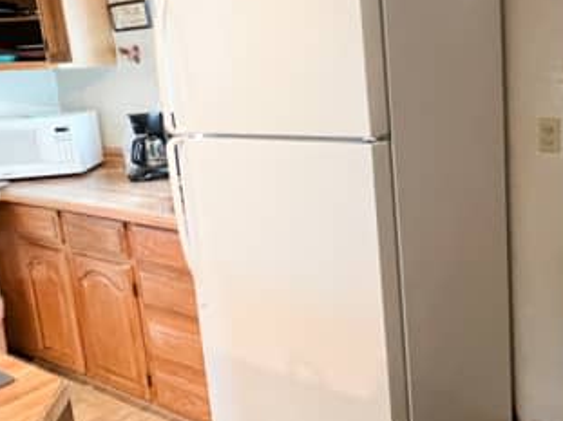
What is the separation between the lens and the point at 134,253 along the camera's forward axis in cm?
260

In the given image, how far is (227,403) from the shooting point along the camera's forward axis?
6.79 feet

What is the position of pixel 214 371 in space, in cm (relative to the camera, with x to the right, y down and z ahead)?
(-19, 51, 208)

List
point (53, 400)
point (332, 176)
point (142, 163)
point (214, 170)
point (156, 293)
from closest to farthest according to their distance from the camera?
point (53, 400), point (332, 176), point (214, 170), point (156, 293), point (142, 163)

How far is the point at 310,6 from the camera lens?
1.50 metres

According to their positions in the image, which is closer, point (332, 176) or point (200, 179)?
point (332, 176)

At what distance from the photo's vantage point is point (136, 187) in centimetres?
300

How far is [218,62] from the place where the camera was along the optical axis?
5.79 feet

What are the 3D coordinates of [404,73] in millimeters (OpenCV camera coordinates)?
(312, -344, 1559)

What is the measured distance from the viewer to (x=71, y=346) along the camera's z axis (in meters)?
3.09

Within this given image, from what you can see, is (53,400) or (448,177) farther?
(448,177)

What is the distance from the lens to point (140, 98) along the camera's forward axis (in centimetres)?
339

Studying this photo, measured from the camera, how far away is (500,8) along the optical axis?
196cm

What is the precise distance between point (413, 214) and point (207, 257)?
666 millimetres

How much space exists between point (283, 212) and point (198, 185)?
13.1 inches

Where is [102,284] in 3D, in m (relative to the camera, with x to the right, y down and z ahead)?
(-0.68, 0.30, 2.80)

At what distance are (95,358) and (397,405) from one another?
174 centimetres

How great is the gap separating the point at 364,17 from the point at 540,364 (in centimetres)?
142

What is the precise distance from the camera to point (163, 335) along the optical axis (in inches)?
102

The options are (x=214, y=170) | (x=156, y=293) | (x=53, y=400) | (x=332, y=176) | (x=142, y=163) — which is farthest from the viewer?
(x=142, y=163)

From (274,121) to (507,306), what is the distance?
1.09 metres

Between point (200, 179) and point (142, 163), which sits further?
point (142, 163)

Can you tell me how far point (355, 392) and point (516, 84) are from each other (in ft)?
3.69
